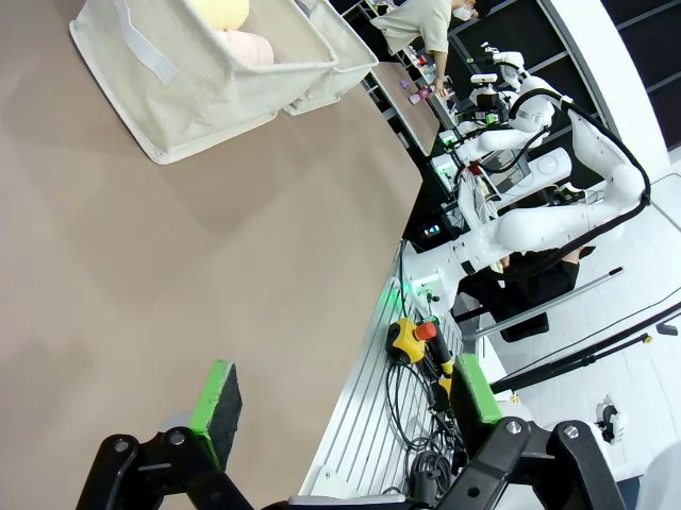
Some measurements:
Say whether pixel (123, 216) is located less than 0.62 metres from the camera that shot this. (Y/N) Y
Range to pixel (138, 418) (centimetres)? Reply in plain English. From where the picture was taken, pixel (138, 418) is about 22.9 centimetres away.
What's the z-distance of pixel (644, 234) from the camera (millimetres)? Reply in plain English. The distance from the camera to pixel (644, 234) is 2930 millimetres.
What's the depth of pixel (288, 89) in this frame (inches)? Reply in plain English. The z-distance from the camera to pixel (288, 89) is 16.8 inches.
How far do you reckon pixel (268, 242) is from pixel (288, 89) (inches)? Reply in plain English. The distance separating pixel (268, 242) and pixel (288, 89) is roughly 7.3 inches.
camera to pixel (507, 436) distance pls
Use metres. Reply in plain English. The z-distance from the camera to pixel (507, 436) is 0.090 metres.
